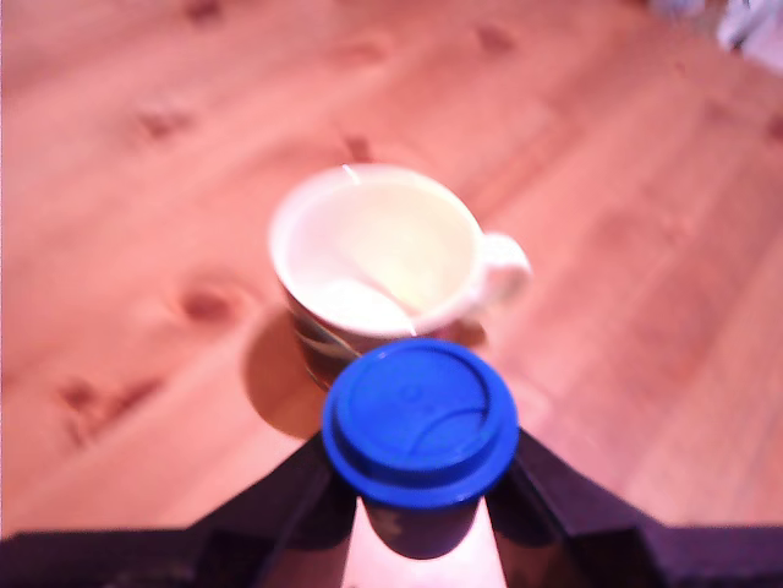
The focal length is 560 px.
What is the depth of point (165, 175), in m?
0.332
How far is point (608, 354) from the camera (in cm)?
28.9
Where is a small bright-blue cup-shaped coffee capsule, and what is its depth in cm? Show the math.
Position in the image: (421, 422)
Edge pixels: (323, 425), (518, 425)
Apparent size = 518 - 323 = 195 px
Real size: about 3.4 cm
Distance from the camera = focal length * real size / apparent size = 560 * 3.4 / 195 = 9.8 cm
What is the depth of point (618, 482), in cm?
25.1
